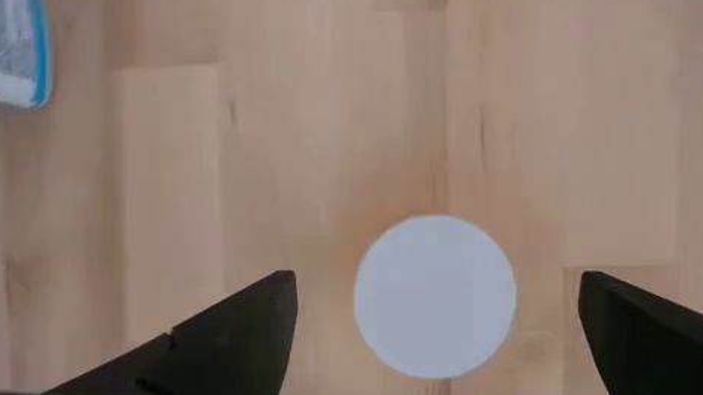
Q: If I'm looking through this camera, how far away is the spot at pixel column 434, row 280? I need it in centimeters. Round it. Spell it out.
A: thirteen centimetres
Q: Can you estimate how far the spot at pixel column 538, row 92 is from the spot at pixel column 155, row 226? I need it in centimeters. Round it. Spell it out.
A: sixteen centimetres
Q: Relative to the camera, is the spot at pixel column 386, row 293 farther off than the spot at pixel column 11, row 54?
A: no
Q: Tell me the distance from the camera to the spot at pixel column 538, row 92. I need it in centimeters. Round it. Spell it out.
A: nineteen centimetres
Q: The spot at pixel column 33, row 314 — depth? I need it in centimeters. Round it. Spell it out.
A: twenty-one centimetres
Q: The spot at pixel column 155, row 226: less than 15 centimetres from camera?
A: no
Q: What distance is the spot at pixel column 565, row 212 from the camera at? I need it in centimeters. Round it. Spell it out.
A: nineteen centimetres
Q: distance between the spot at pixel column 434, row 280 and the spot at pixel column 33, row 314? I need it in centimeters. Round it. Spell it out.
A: eighteen centimetres
